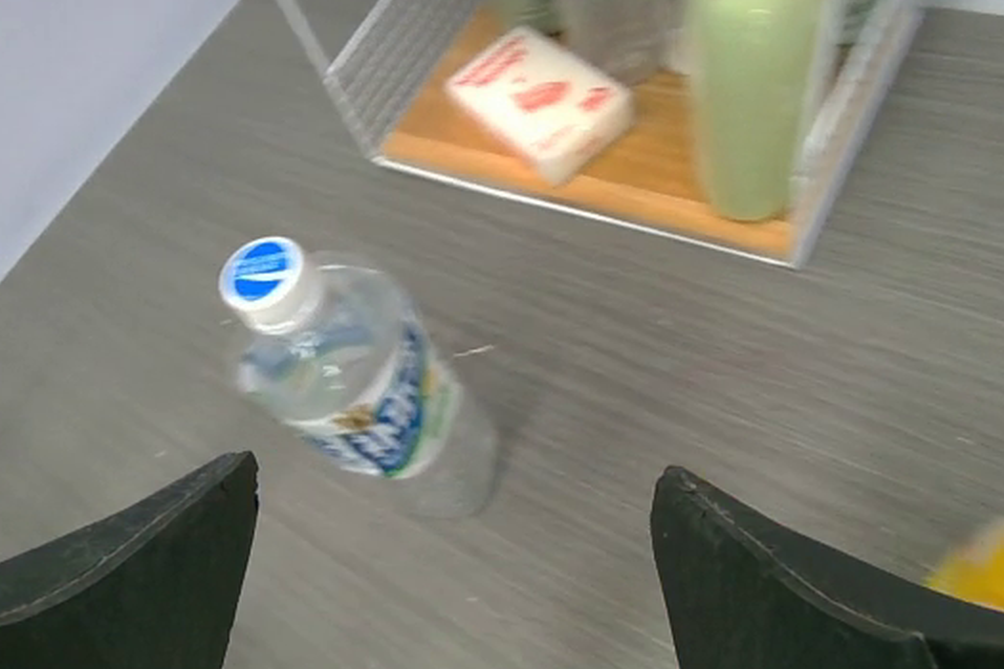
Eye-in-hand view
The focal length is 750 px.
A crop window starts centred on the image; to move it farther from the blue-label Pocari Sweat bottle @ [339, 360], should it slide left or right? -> Right
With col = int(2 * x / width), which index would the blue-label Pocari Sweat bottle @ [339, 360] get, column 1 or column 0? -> Column 0
